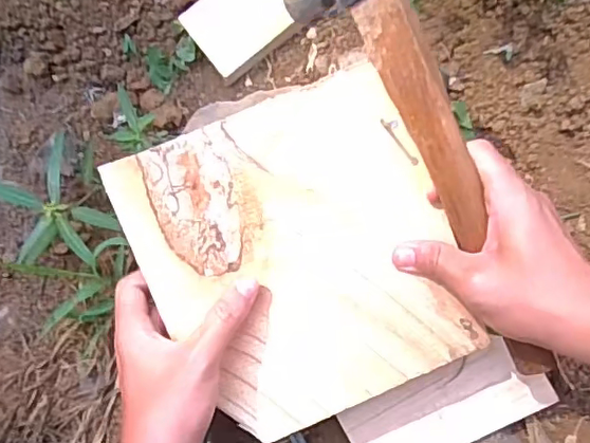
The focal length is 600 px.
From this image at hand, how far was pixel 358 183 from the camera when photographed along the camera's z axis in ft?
1.280

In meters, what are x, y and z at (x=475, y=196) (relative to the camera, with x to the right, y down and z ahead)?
(0.107, -0.013, 0.355)

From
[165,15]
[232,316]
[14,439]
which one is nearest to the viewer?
[232,316]

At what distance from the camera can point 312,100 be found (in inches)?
15.26

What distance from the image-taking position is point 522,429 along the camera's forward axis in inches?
18.51

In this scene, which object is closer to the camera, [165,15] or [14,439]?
[14,439]

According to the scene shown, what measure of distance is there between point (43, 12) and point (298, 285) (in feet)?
1.096

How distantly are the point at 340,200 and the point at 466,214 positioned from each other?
0.080 metres

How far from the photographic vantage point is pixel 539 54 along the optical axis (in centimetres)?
43.9

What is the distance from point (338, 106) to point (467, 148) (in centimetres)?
8.4

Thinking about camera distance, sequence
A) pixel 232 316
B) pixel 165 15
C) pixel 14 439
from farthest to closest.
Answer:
pixel 165 15
pixel 14 439
pixel 232 316

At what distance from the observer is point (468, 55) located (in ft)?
1.507

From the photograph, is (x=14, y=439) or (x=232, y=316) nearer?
(x=232, y=316)

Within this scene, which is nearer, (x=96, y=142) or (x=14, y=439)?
(x=14, y=439)

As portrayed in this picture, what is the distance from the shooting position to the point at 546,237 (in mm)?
331

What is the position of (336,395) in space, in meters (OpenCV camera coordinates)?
(0.029, 0.119, 0.396)

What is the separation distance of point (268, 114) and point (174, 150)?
0.064 m

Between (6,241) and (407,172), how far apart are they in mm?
339

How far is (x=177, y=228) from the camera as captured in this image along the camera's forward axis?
0.399 m

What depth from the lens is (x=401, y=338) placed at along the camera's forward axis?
0.392 meters

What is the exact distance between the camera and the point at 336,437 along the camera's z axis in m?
0.476

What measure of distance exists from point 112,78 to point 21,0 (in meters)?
0.104

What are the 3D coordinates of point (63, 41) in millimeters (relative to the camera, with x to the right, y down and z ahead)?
(-192, -147, 533)
